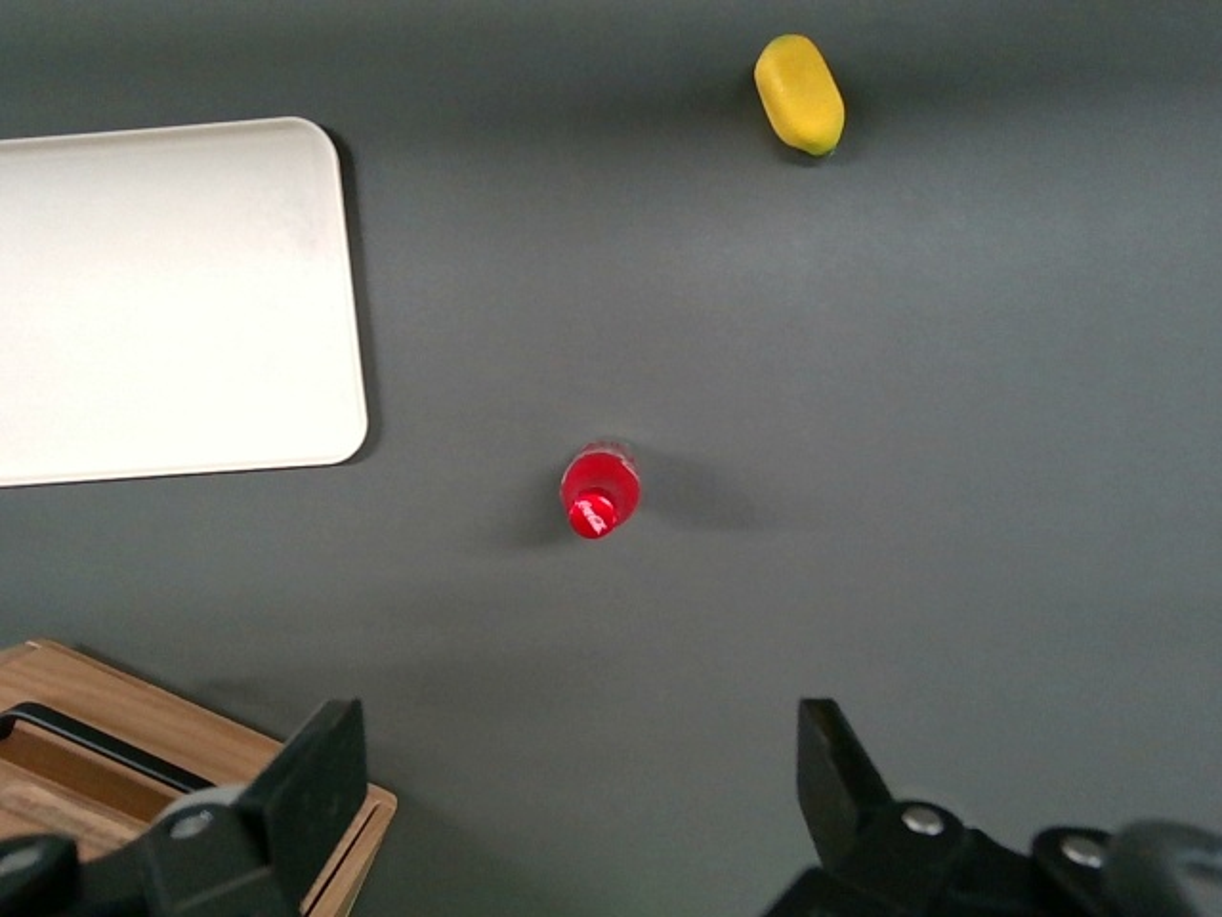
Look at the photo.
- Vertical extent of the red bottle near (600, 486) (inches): 7
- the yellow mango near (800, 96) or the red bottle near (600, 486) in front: red bottle
